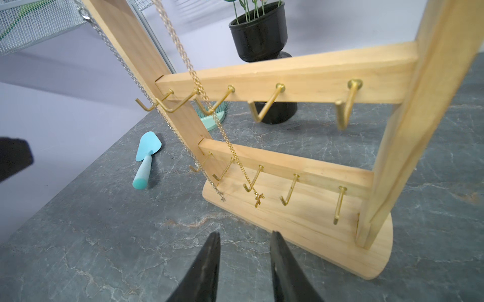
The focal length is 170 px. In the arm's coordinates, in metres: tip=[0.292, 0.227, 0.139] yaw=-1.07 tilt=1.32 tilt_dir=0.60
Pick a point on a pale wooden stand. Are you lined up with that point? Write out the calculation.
Pale wooden stand: at (411, 74)
Going straight down, the gripper lands at: (286, 292)
Gap right in the image ≈ 0.089 m
Gap up in the image ≈ 0.034 m
Image right, in the arm's axes = (cos(yaw), sin(yaw)) = (cos(-1.07), sin(-1.07)) = (0.480, -0.877)
Image up, in the arm's axes = (-sin(yaw), cos(yaw)) = (0.877, 0.480)
Move = gap right × image right + gap up × image up = 0.089 × (0.480, -0.877) + 0.034 × (0.877, 0.480) = (0.073, -0.062) m
Target = tip + move = (0.292, 0.227) + (0.073, -0.062) = (0.365, 0.165) m
Distance to move = √(0.073² + (-0.062)²) = 0.096 m
Lined up (within 0.02 m)? 0.096 ≥ 0.02, so no
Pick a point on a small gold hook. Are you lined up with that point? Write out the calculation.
Small gold hook: at (296, 176)
Going straight down, the gripper lands at: (286, 292)
Gap right in the image ≈ 0.037 m
Gap up in the image ≈ 0.068 m
Image right, in the arm's axes = (cos(yaw), sin(yaw)) = (cos(-1.07), sin(-1.07)) = (0.480, -0.877)
Image up, in the arm's axes = (-sin(yaw), cos(yaw)) = (0.877, 0.480)
Move = gap right × image right + gap up × image up = 0.037 × (0.480, -0.877) + 0.068 × (0.877, 0.480) = (0.077, 0.000) m
Target = tip + move = (0.292, 0.227) + (0.077, 0.000) = (0.369, 0.227) m
Distance to move = √(0.077² + 0.000²) = 0.077 m
Lined up (within 0.02 m)? 0.077 ≥ 0.02, so no
